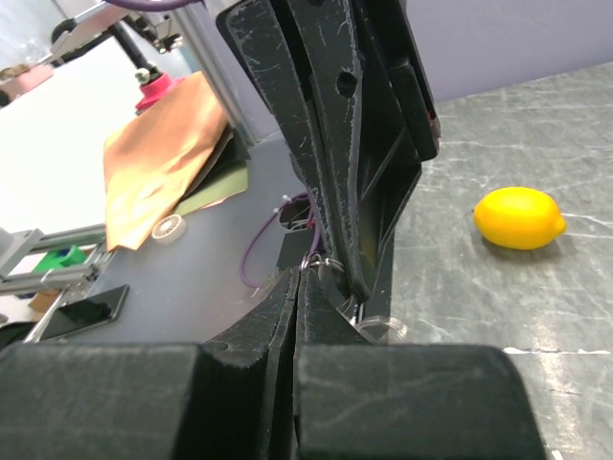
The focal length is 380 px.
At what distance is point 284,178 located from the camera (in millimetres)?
696

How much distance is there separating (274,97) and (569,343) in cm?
34.1

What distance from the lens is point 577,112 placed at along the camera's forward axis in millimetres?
547

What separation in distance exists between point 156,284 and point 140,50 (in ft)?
3.274

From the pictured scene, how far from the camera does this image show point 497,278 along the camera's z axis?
0.403 meters

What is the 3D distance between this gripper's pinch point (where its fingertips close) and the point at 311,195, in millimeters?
32

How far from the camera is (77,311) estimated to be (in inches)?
24.44

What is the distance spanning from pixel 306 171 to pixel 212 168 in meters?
0.683

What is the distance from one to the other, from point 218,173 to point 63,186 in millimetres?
777

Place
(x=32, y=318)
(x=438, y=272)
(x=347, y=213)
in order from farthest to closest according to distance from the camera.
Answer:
1. (x=32, y=318)
2. (x=438, y=272)
3. (x=347, y=213)

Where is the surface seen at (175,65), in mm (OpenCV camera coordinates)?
(-509, -600, 1380)

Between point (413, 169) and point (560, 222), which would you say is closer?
point (413, 169)

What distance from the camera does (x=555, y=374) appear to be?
1.044 ft

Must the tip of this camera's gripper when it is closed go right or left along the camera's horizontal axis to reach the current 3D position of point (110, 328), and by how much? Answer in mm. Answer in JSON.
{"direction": "left", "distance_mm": 305}

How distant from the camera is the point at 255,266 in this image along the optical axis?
1.809 ft

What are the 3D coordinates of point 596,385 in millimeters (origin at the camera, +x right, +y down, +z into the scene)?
(230, 128, 302)

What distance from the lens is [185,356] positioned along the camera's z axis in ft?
0.109

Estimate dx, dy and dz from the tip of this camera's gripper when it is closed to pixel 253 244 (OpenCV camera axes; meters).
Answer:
(-0.089, 0.007, 0.439)

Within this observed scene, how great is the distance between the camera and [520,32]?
0.629 meters

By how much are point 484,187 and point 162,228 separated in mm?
543

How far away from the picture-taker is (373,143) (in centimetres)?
17.0

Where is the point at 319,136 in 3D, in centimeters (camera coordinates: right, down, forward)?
(0.2, -3.6, 14.8)

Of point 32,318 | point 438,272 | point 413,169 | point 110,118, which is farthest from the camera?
point 110,118

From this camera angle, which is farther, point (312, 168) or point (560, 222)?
point (560, 222)

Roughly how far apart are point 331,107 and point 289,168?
58.0 centimetres

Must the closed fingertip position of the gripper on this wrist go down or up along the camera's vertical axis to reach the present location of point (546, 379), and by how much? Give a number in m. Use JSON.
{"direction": "down", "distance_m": 0.110}

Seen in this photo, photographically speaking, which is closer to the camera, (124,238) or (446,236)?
(446,236)
